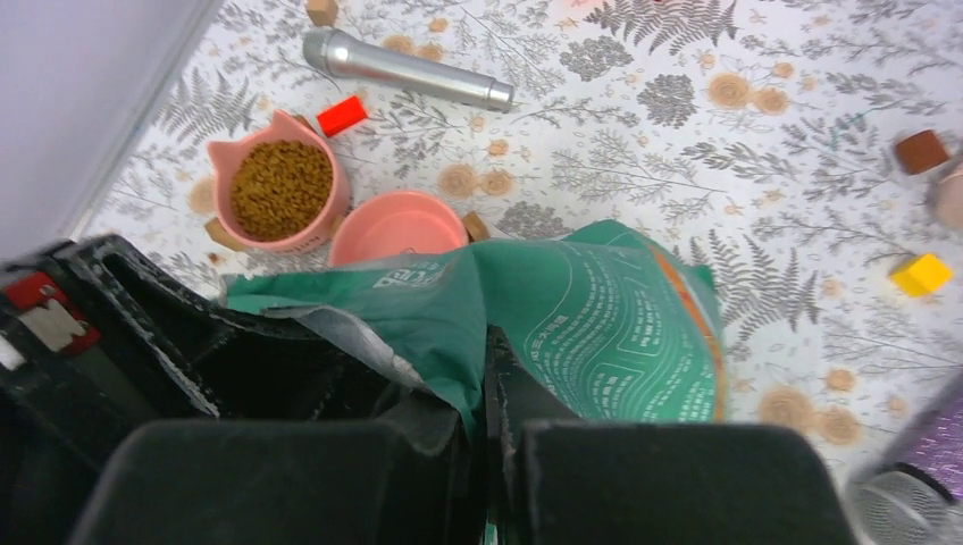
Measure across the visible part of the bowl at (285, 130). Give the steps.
True size ~ 13.4 cm
Opposite edges: (251, 134), (308, 252)
Size in the image = sqrt((308 - 251)**2 + (252 - 134)**2) = 131 px
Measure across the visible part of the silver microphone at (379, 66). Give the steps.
True size ~ 23.3 cm
Opposite edges: (303, 43), (510, 107)
Size in the image = sqrt((510 - 303)**2 + (107 - 43)**2) = 217 px
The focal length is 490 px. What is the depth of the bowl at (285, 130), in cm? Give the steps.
Distance from the camera = focal length * true size / size in the image = 490 * 13.4 / 131 = 50.1 cm
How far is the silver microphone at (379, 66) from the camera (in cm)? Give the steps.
Distance from the camera = focal length * true size / size in the image = 490 * 23.3 / 217 = 52.6 cm
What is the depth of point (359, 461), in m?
0.03
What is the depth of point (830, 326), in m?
0.43
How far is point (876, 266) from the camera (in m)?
0.43
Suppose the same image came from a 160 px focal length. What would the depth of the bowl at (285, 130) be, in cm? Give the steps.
Distance from the camera = focal length * true size / size in the image = 160 * 13.4 / 131 = 16.4 cm
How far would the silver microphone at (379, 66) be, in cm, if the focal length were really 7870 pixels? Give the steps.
Distance from the camera = focal length * true size / size in the image = 7870 * 23.3 / 217 = 845.0 cm
